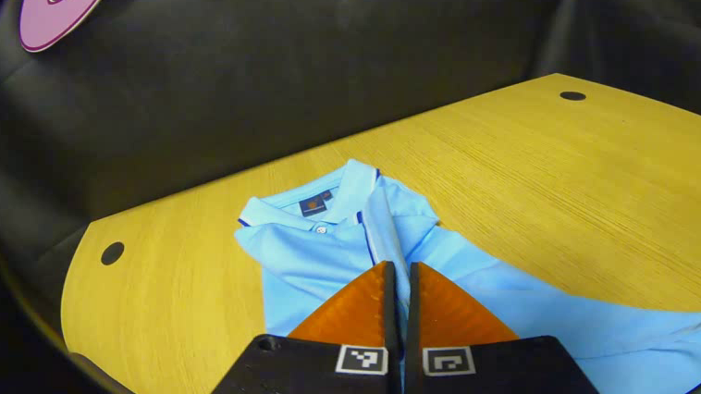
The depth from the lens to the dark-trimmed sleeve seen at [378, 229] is eighteen centimetres.
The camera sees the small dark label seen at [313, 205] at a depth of thirty-four centimetres.
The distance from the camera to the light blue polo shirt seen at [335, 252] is twenty-five centimetres.
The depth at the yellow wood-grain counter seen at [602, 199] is twenty-two centimetres.
